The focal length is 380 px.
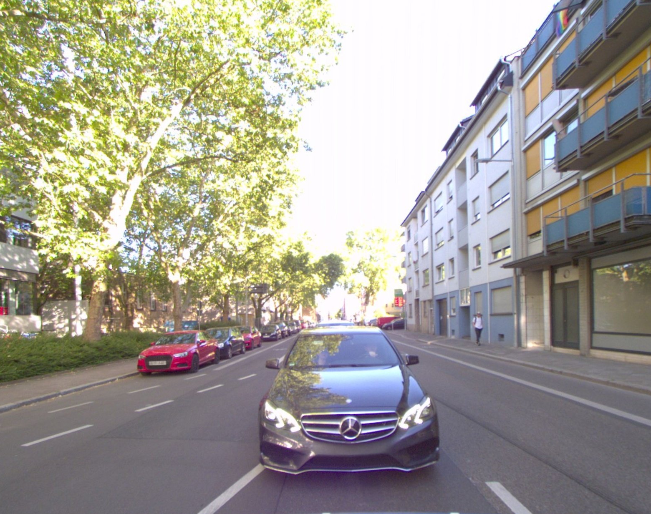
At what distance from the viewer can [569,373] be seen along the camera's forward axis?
1027 cm

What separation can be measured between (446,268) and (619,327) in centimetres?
1661

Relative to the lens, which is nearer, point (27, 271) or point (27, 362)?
point (27, 362)

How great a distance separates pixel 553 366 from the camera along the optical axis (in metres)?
11.5

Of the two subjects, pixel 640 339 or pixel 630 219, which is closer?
pixel 630 219

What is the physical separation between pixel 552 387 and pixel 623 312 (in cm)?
605

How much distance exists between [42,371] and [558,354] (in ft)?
58.5

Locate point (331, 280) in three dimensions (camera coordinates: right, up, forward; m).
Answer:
(0.95, -3.49, 52.03)

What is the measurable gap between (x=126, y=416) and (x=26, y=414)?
2.70m

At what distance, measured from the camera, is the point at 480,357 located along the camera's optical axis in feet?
52.2

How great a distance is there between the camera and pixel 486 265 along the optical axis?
21285 mm

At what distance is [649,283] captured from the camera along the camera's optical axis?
1273 centimetres

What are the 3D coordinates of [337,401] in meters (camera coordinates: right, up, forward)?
(0.12, -1.40, 3.48)

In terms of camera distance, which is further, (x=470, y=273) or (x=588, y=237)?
(x=470, y=273)

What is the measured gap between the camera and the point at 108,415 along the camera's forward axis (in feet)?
23.0

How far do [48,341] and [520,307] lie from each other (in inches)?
766

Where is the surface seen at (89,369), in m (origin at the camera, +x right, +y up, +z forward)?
(-8.35, -4.00, 12.99)

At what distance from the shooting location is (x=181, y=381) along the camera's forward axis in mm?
11095

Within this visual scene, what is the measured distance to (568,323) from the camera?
13.8 meters

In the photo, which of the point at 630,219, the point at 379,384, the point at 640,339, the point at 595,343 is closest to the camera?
the point at 379,384

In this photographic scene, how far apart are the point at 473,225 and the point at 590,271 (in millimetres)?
10941

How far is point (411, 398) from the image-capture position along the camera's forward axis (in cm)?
382

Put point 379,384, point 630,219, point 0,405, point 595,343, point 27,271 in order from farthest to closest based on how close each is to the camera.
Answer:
point 27,271
point 595,343
point 630,219
point 0,405
point 379,384
